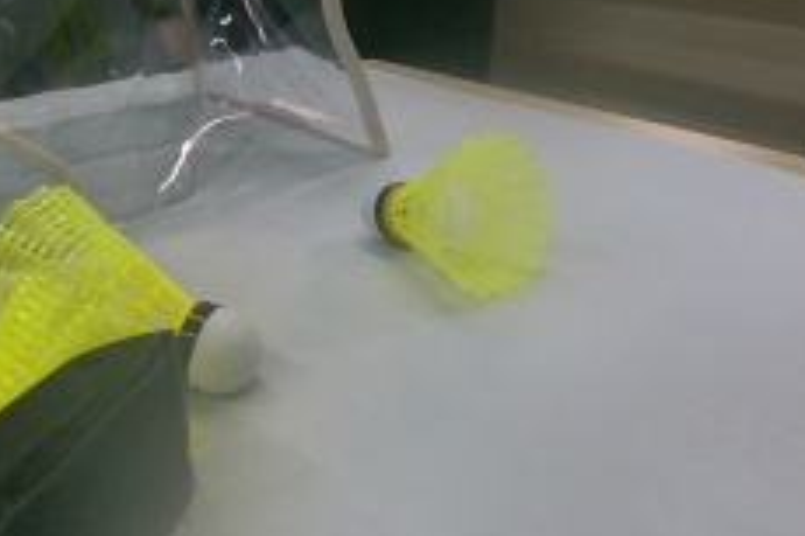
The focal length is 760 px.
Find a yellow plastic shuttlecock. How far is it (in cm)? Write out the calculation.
Location: (467, 211)
Opposite edges: (428, 260), (535, 154)
Span in the image = sqrt((535 - 428)**2 + (260 - 154)**2) = 151 px
Real span ~ 6.1 cm
Distance from the camera = focal length * real span / span in the image = 760 * 6.1 / 151 = 30.7 cm
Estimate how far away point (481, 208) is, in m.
0.328
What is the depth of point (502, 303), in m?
0.299
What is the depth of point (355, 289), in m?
0.306
